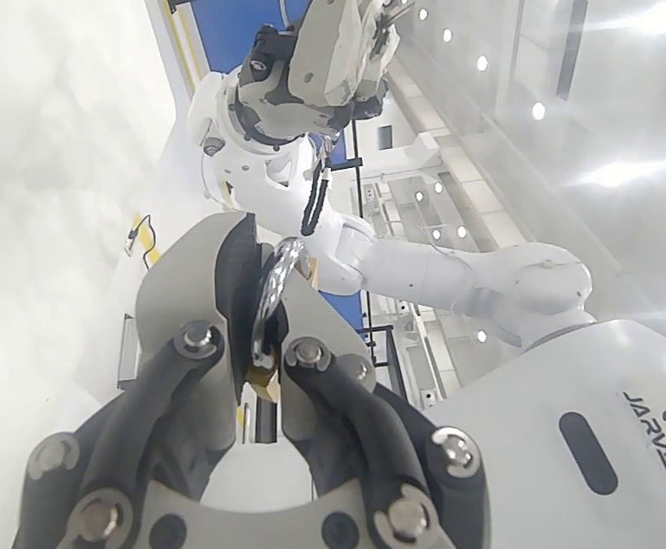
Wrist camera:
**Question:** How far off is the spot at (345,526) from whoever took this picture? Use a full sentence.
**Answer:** Measured from the camera, the spot at (345,526) is 6.6 cm away.

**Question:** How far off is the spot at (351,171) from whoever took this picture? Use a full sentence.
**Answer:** Measured from the camera, the spot at (351,171) is 384.7 cm away.

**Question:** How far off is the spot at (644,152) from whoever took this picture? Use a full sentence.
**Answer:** Measured from the camera, the spot at (644,152) is 443.8 cm away.

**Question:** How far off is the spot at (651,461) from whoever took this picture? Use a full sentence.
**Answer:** Measured from the camera, the spot at (651,461) is 37.1 cm away.

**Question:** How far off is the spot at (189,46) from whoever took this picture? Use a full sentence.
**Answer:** Measured from the camera, the spot at (189,46) is 288.8 cm away.

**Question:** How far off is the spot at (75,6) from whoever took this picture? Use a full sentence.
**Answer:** Measured from the camera, the spot at (75,6) is 34.8 cm away.

